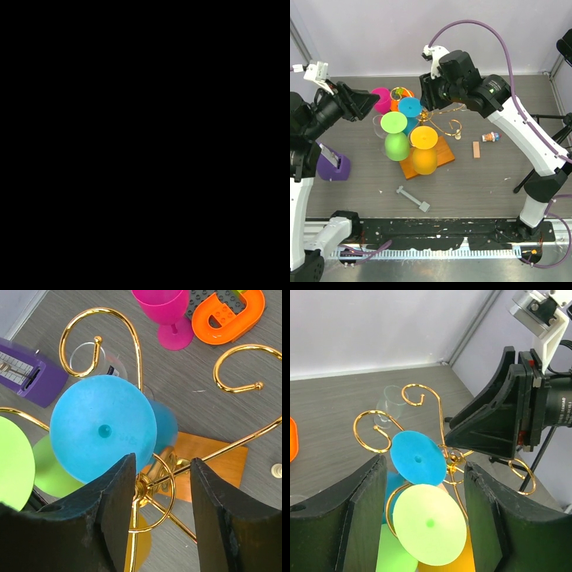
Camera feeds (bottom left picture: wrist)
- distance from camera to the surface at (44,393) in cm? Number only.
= 54.6
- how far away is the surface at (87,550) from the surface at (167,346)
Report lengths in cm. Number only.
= 50.0
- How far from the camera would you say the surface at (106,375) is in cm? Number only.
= 17.4
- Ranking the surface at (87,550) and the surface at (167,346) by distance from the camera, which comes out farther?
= surface at (167,346)
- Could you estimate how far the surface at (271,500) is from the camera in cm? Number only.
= 43.1
